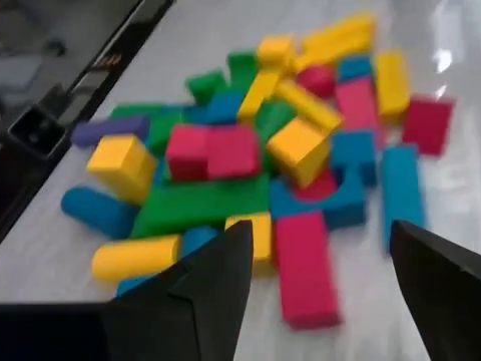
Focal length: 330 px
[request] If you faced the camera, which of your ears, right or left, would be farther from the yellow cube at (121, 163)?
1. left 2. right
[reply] 1.
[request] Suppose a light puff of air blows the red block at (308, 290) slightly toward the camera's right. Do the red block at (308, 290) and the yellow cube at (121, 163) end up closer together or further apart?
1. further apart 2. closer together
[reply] 1.
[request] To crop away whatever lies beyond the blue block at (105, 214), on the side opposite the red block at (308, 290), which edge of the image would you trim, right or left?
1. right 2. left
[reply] 2.
